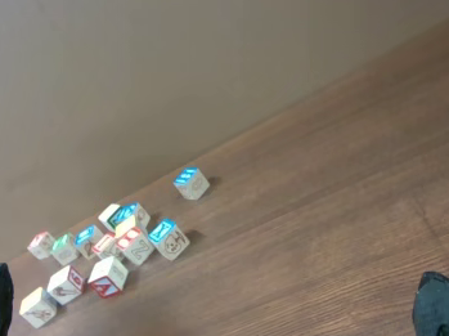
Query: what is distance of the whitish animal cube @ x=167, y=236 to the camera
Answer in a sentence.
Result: Its depth is about 18.1 in.
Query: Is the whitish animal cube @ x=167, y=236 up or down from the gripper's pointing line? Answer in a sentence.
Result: Move the gripper down.
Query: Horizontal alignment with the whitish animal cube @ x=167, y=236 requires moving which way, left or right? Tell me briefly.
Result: Confirmed: left.
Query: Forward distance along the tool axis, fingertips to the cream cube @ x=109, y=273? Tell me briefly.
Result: About 11.4 in along the axis.
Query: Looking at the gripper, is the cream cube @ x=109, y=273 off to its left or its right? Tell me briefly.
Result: left
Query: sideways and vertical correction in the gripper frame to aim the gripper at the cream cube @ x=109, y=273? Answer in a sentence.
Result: You'd move 4.6 in to the left and 10.3 in down.
